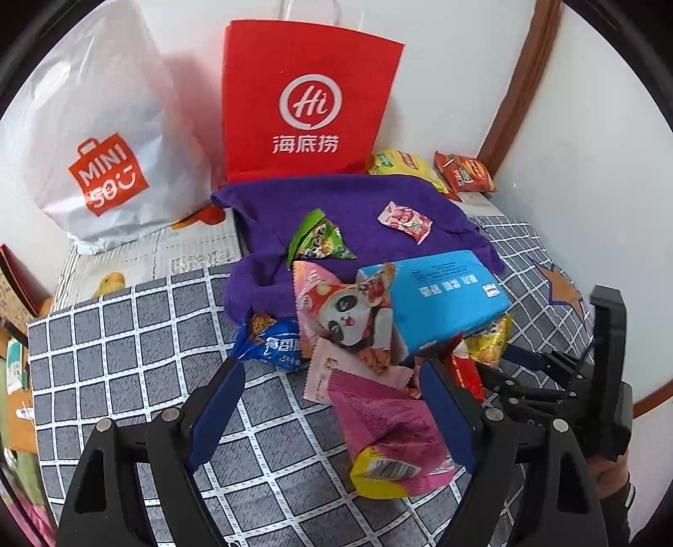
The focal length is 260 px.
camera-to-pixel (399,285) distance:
21.2 cm
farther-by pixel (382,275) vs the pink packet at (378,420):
3.4 cm
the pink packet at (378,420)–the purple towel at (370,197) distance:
34.9 cm
